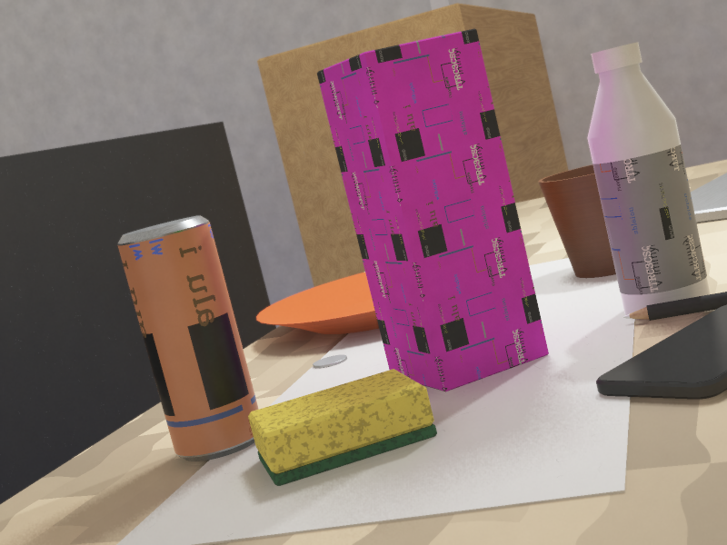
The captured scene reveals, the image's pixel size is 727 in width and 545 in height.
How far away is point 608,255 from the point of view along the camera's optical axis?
32.77 inches

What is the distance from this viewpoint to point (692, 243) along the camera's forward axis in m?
0.666

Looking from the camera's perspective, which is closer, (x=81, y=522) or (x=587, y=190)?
(x=81, y=522)

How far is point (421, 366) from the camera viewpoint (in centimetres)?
63.3

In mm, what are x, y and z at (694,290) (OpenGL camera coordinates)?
(211, -11, -667)

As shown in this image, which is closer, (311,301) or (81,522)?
(81,522)

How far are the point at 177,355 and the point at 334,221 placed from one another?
1.676 m

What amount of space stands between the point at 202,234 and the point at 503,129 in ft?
5.685

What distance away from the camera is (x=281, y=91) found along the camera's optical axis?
222.5 cm

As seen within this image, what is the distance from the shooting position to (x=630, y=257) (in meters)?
0.671

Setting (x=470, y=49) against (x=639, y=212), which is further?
(x=639, y=212)

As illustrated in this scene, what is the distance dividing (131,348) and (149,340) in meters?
0.796

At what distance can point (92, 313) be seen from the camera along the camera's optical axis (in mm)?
1295

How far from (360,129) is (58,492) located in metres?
0.275

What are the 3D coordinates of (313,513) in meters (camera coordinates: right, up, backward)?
(-0.022, -0.107, -0.465)

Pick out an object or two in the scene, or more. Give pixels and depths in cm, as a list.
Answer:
- sponge (341, 425): 51.9 cm
- can (191, 337): 57.7 cm
- box (434, 210): 60.5 cm
- bottle (643, 186): 65.5 cm

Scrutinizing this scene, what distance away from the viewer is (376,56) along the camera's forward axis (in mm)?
588

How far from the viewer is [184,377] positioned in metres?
0.580
